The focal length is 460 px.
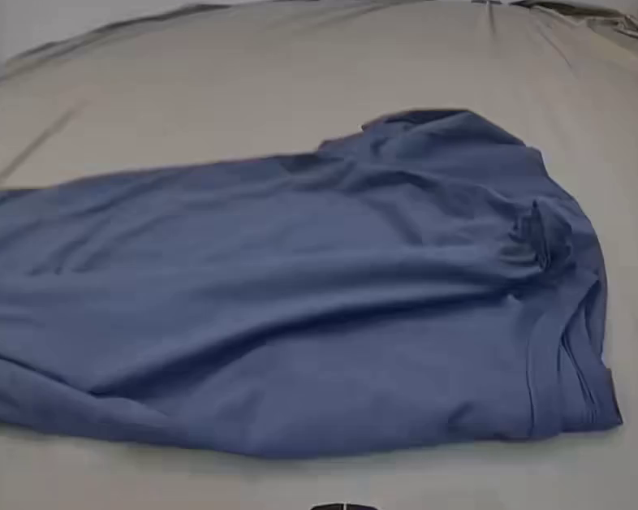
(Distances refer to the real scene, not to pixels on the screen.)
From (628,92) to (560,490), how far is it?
0.624 m

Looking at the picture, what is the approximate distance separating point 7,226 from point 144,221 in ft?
0.639

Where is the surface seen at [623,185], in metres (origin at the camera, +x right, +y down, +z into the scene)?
(0.299, -0.078, 0.392)

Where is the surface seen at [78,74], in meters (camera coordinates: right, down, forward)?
(-0.512, -0.399, 0.870)

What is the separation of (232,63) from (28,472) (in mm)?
673

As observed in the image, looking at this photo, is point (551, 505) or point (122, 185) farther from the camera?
point (122, 185)

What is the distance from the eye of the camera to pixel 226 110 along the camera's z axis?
58.1 centimetres

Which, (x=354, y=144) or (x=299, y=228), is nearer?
(x=299, y=228)

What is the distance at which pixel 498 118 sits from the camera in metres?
0.504

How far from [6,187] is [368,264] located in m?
0.512

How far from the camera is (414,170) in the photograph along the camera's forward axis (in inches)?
15.74

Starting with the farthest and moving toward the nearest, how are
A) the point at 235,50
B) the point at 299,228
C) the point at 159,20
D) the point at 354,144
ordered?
1. the point at 159,20
2. the point at 235,50
3. the point at 354,144
4. the point at 299,228

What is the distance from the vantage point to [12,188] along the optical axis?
52.5cm

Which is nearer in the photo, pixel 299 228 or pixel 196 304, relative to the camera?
pixel 196 304

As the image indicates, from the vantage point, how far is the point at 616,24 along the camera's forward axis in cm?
91.0

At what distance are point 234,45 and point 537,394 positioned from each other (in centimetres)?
80.8

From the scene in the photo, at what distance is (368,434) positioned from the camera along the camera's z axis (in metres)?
0.235

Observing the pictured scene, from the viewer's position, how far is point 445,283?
11.78 inches

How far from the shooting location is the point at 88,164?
0.528 meters

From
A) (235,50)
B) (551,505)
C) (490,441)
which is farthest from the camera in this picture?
(235,50)

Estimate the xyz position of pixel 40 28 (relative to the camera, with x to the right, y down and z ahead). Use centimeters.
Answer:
(-89.9, -76.0, 123.2)

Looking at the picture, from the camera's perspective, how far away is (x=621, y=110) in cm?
52.2

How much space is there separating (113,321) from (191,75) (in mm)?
527
